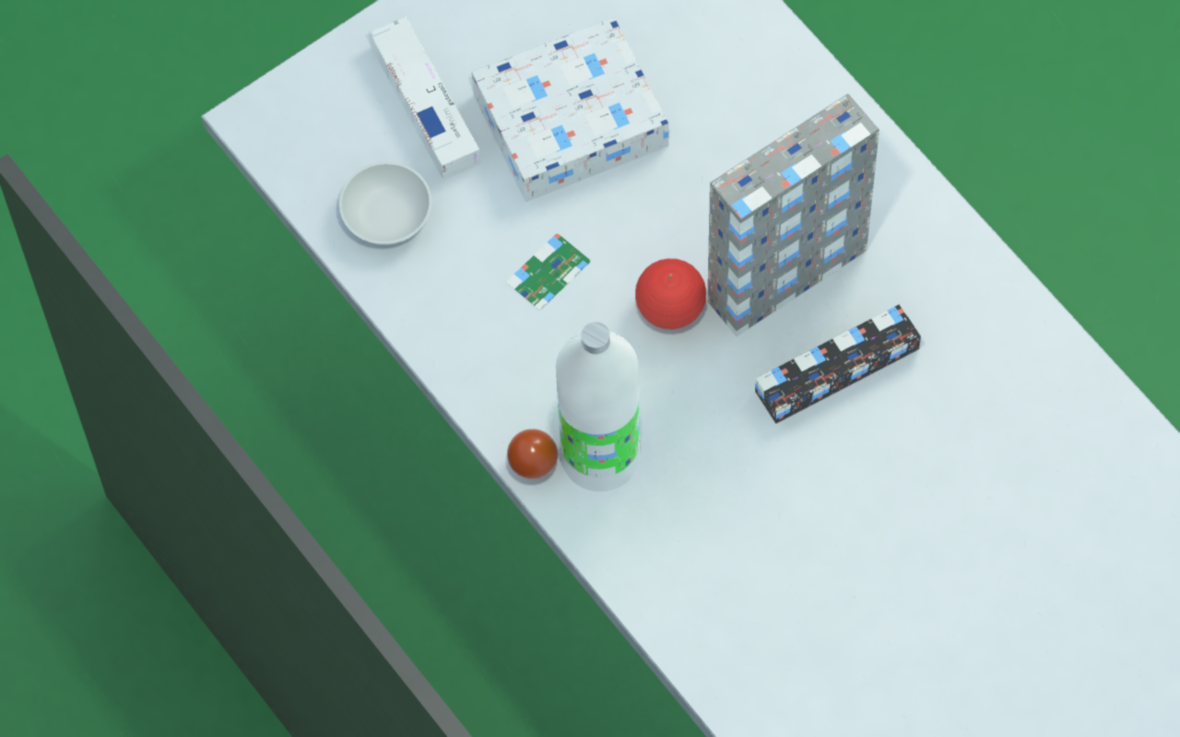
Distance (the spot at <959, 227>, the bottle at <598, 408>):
0.57 metres
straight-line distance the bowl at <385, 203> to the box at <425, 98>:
0.13 metres
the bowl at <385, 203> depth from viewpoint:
4.36 metres
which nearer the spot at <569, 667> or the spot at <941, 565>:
The spot at <941, 565>
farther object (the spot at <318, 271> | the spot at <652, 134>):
The spot at <318, 271>
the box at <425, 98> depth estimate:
4.38 metres
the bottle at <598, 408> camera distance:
4.00 metres
